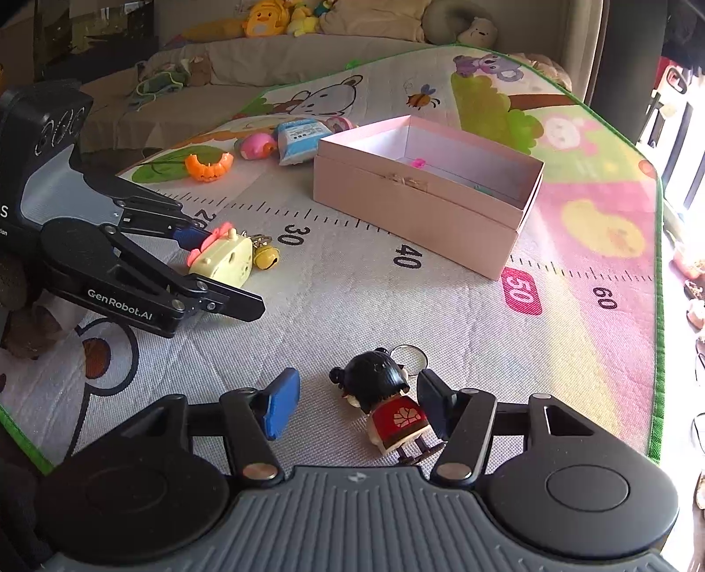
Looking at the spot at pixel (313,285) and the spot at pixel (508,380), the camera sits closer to the spot at pixel (508,380).
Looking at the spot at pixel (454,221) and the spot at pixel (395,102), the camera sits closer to the spot at pixel (454,221).
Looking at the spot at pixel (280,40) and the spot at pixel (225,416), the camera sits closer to the spot at pixel (225,416).
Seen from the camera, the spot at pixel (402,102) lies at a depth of 61.6 centimeters.
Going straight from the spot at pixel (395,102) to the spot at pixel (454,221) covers 52.6 centimeters.
